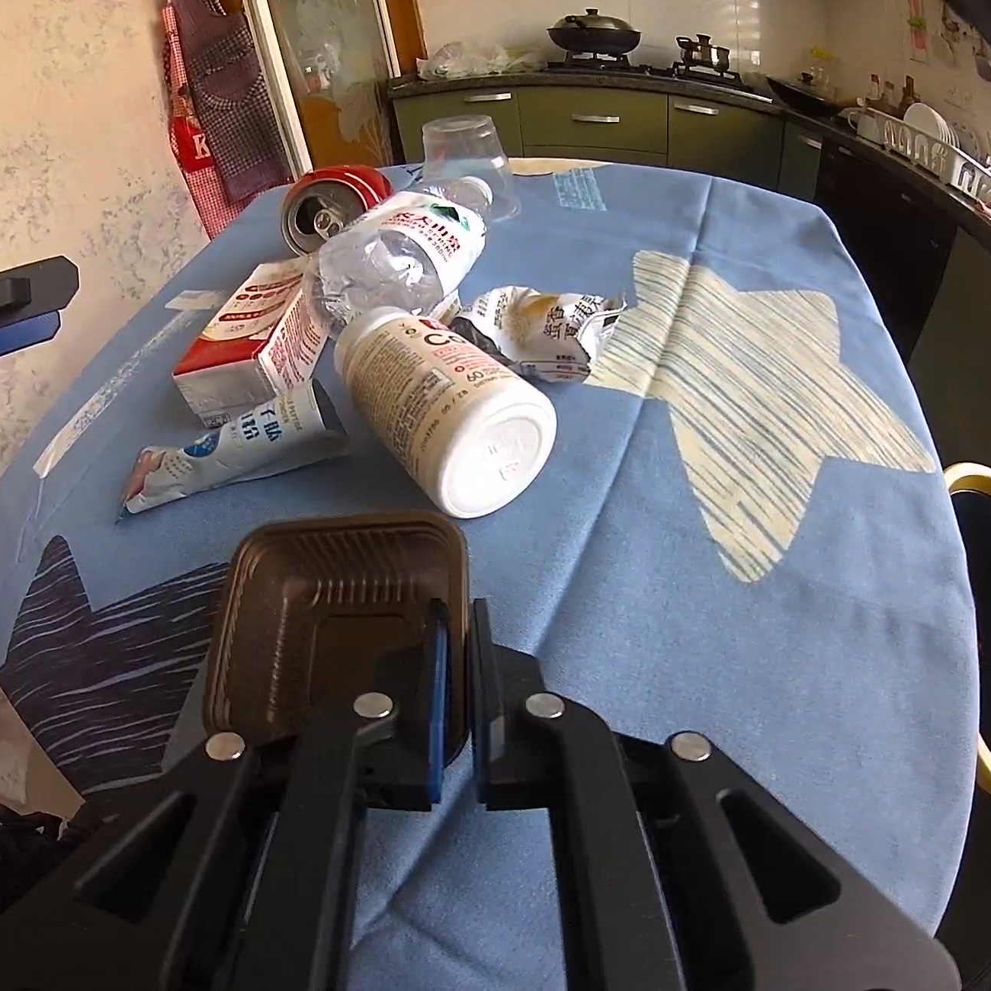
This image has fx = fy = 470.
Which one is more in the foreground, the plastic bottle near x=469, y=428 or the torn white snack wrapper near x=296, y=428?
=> plastic bottle
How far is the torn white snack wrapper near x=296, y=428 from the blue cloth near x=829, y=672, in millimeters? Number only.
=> 193
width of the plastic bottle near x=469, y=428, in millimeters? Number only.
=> 41
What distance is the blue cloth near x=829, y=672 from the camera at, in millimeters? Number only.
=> 101
